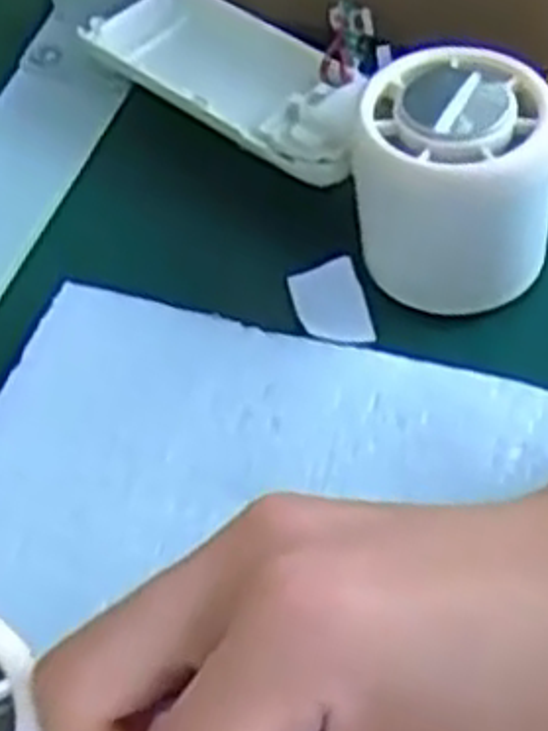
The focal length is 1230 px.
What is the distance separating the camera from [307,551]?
8.31 inches

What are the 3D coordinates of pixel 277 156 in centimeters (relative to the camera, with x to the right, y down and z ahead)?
(0.2, -6.2, 37.3)

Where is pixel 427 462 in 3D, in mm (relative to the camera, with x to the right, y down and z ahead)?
(39, 25, 310)

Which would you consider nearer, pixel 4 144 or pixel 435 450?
pixel 435 450

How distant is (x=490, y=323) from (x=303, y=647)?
17.7 cm

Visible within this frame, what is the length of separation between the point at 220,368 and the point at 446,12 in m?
0.153

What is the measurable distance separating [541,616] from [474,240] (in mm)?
141

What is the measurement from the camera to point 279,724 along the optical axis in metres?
0.203

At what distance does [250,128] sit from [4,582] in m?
0.155

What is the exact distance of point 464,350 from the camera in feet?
1.194

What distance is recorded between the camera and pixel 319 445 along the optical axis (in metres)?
0.322

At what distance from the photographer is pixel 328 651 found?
0.201 metres

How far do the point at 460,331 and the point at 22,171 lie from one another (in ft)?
0.512

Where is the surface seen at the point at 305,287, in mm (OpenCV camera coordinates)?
(10, -23, 371)

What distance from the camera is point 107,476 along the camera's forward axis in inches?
12.64

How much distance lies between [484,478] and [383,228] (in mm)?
80

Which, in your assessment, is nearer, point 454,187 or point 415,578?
point 415,578

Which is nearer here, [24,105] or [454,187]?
[454,187]

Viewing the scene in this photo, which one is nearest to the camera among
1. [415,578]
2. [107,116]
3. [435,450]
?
[415,578]

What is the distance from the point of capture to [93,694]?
0.219 m

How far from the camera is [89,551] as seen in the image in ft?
1.014

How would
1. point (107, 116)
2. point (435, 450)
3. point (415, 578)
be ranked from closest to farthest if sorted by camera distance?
1. point (415, 578)
2. point (435, 450)
3. point (107, 116)

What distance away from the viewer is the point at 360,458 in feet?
1.037
